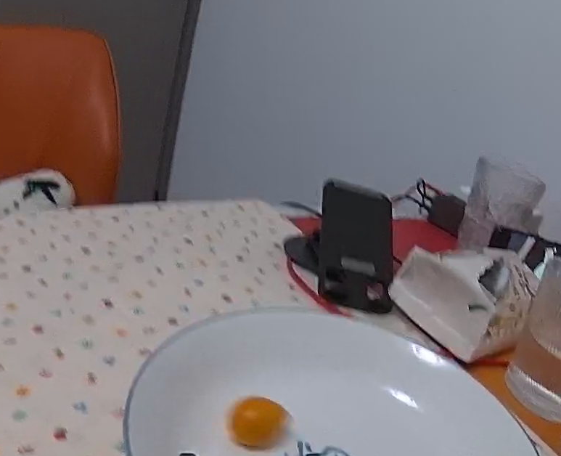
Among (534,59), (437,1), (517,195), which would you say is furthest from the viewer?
(437,1)

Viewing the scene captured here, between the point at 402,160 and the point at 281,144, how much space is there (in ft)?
1.327

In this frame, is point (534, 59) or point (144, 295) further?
point (534, 59)

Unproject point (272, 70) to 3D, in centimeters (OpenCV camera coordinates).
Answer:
(-1.8, -41.8, 139.0)

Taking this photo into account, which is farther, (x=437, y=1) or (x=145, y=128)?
(x=145, y=128)

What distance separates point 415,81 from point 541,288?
75.7cm

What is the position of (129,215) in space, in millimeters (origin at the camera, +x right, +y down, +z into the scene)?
(-141, -15, 498)

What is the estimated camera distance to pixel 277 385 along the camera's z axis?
286mm

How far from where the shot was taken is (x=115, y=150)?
65.0 centimetres

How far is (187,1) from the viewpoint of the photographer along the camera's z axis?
1.666 meters

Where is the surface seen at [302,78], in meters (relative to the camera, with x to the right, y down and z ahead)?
(0.055, -0.370, 1.299)

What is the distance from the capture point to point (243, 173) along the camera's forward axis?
1519 mm

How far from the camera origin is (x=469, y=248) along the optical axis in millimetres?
530

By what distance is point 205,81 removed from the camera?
5.473ft

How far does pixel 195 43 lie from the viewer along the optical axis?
1.709 meters

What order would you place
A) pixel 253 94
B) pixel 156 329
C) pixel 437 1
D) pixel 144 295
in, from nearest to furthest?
pixel 156 329
pixel 144 295
pixel 437 1
pixel 253 94

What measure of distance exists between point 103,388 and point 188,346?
55 millimetres

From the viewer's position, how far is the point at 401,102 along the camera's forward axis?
105.5 cm

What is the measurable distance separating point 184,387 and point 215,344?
0.110ft

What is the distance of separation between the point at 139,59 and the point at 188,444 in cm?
162.5

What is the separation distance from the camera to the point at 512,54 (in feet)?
2.763

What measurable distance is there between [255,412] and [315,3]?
119.2cm

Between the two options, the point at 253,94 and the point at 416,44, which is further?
the point at 253,94
